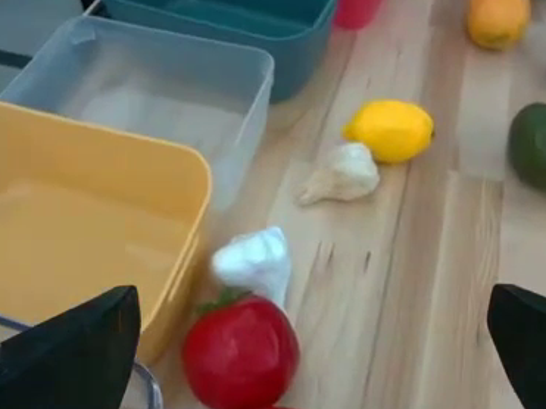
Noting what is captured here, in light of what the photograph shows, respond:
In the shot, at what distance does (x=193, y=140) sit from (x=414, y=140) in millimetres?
186

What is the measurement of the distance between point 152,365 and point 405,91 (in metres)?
0.33

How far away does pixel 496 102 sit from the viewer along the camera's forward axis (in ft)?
1.47

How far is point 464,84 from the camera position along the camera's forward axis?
46.3 centimetres

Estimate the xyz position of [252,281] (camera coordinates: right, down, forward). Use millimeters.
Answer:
(-13, 48, 295)

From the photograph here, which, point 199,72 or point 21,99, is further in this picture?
point 199,72

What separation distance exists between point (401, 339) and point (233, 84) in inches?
9.86

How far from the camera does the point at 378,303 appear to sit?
33.2 cm

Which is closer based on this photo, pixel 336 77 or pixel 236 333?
pixel 236 333

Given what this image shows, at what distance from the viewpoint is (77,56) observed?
42.6 cm

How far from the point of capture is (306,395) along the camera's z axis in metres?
0.30

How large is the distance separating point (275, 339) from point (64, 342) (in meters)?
0.19

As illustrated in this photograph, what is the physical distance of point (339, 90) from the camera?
457mm

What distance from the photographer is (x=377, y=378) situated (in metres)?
0.30

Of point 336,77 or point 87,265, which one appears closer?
point 87,265

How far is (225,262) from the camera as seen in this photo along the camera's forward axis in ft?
0.96

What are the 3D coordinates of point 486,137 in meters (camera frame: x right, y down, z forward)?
(0.188, -0.059, 0.423)

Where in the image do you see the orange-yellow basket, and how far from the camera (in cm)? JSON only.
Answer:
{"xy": [16, 230], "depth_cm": 36.0}
